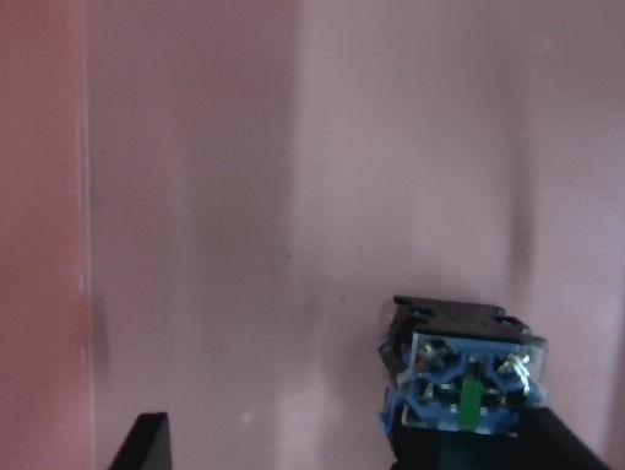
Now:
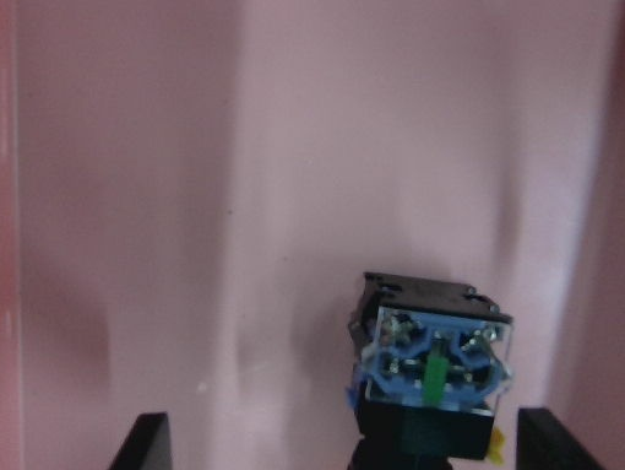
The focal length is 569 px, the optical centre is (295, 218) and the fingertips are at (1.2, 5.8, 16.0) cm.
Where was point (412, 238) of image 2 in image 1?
[441, 262]
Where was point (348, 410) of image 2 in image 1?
[381, 433]
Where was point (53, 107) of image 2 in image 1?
[121, 163]
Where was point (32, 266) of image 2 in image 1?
[104, 310]
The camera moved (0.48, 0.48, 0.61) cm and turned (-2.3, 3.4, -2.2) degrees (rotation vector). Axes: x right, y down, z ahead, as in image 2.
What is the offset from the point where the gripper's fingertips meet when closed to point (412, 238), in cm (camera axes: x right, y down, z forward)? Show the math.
Match in image 1: (441, 262)
Lens distortion: too large to triangulate
Depth by eye ≈ 16.0 cm
Right of the camera = (x - centre x) * depth / focal length = (412 - 295) * 16.0 / 569 = 3.3 cm
Down from the camera = (y - centre y) * depth / focal length = (238 - 218) * 16.0 / 569 = 0.6 cm
From the fingertips = (right, down, depth) - fingertips = (3.3, 0.6, 16.0) - (1.2, 5.8, 16.0) = (2.1, -5.2, 0.0) cm
Would the fingertips close on that exact spot? no
